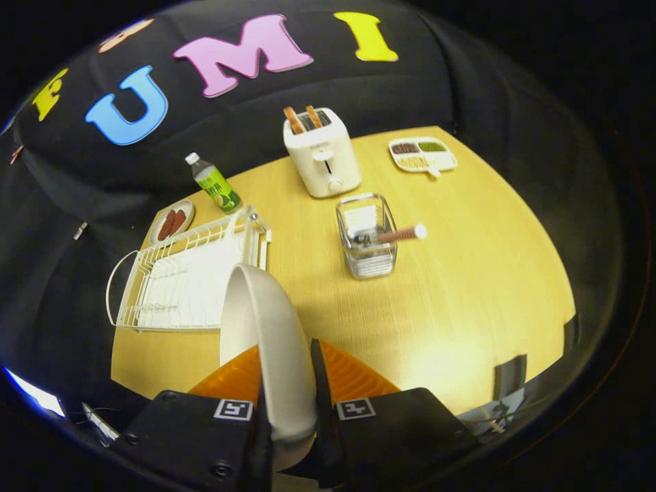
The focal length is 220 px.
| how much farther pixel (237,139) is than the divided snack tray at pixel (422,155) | 0.13m |
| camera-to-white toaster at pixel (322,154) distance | 0.37m |
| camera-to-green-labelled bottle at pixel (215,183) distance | 0.45m |
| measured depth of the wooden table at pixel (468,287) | 0.28m |
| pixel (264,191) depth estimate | 0.56m |
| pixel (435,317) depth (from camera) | 0.27m |
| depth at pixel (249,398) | 0.07m |
